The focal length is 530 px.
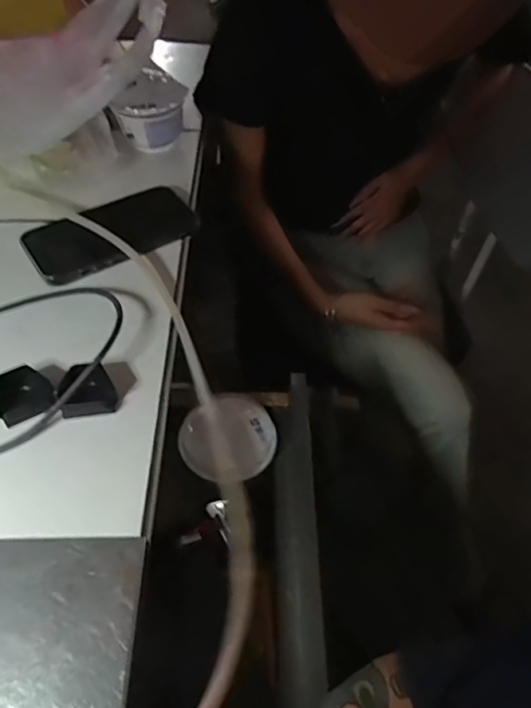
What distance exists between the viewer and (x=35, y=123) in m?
0.408

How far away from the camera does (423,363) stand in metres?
0.709

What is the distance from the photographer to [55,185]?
536mm

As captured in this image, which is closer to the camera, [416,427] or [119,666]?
[119,666]

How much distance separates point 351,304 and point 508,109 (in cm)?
40.0

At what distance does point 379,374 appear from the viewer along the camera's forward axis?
2.432 feet

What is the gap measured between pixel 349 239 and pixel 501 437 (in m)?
0.894

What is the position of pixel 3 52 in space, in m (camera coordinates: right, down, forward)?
(-0.199, -0.229, 0.403)

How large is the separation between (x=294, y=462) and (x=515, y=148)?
2.126 ft

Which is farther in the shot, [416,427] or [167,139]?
[416,427]

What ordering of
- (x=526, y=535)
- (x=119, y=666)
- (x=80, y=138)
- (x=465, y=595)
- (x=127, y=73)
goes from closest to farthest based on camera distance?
(x=119, y=666)
(x=127, y=73)
(x=80, y=138)
(x=465, y=595)
(x=526, y=535)

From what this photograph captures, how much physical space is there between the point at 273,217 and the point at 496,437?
3.420ft

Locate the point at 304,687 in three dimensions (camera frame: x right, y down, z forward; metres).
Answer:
(0.026, 0.224, 0.356)

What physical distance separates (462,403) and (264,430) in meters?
0.333

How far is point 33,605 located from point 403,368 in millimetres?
547

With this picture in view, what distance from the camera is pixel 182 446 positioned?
0.460 metres

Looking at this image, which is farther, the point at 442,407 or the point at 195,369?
the point at 442,407

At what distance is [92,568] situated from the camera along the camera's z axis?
299 millimetres

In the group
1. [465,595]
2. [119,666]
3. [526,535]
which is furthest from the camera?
[526,535]

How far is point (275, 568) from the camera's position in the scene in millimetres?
419

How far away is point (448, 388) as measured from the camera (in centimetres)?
69.7

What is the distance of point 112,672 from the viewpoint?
267 millimetres

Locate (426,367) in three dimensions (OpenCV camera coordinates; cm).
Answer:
(21.5, 1.8, 70.7)
